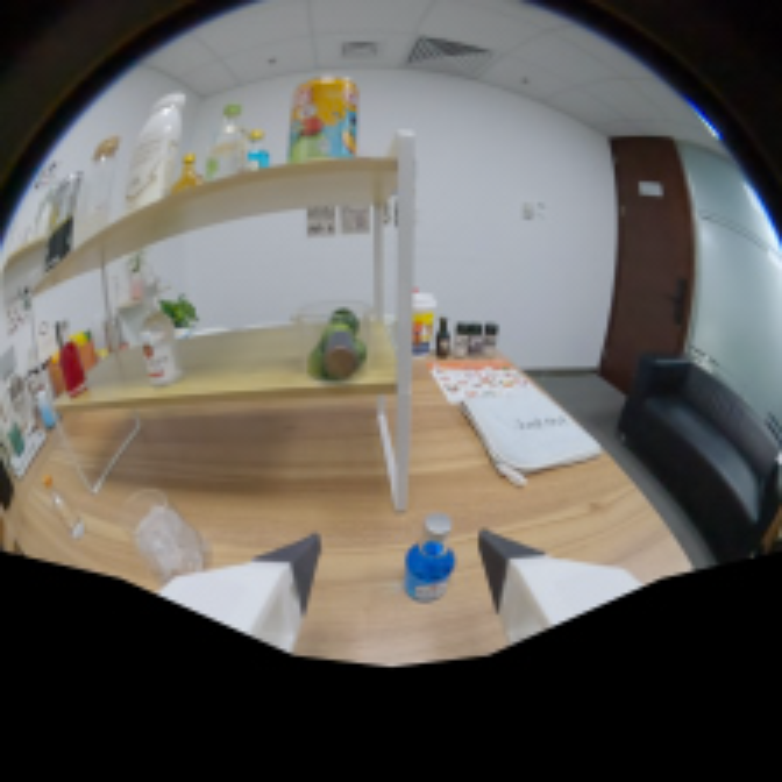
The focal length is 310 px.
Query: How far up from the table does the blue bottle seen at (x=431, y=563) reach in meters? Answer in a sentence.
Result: It stands 0.101 metres high.
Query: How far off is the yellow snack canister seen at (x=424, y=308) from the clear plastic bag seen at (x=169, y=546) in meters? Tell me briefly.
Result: Somewhere around 0.627 metres.
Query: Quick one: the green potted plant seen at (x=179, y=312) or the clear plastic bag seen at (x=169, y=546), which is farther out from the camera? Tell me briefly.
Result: The green potted plant.
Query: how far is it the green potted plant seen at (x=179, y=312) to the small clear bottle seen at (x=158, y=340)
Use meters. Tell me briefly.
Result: Around 1.326 metres, point to point.
